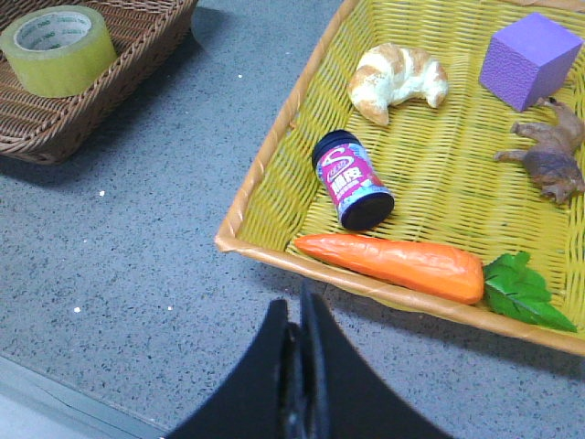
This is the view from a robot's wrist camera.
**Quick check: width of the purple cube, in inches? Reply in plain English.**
I'd estimate 3.4 inches.

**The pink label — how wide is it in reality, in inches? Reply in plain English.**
The pink label: about 1.6 inches.

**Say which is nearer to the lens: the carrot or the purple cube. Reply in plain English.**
The carrot is closest.

